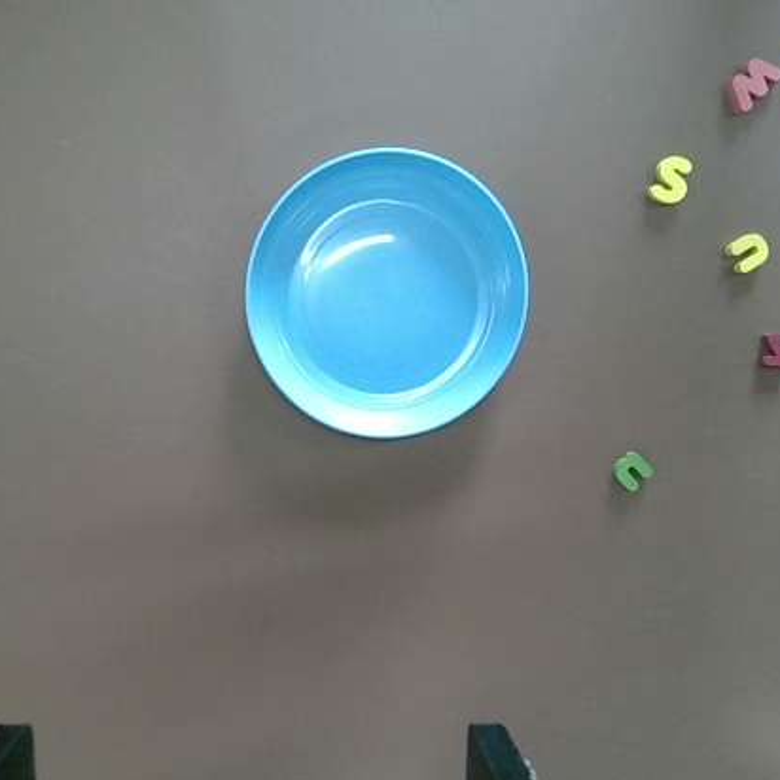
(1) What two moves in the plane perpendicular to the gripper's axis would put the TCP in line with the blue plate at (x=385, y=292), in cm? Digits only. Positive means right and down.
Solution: 7.1, -15.2
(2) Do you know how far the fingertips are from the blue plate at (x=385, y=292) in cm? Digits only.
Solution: 41.1
